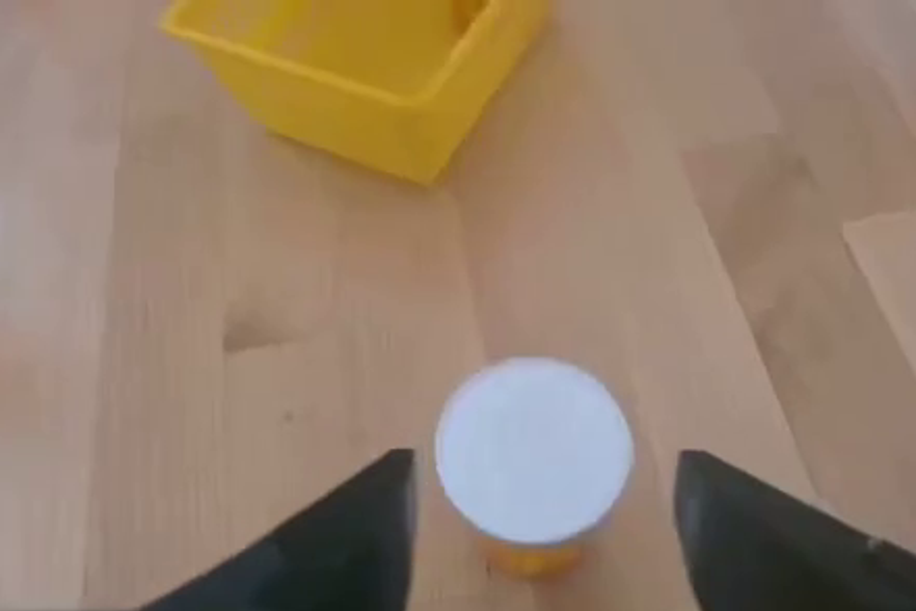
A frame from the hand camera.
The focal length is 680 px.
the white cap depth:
16.5 centimetres.
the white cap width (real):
4.7 centimetres.
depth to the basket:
23.5 centimetres.
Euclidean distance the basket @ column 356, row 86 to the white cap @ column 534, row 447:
14.9 centimetres.
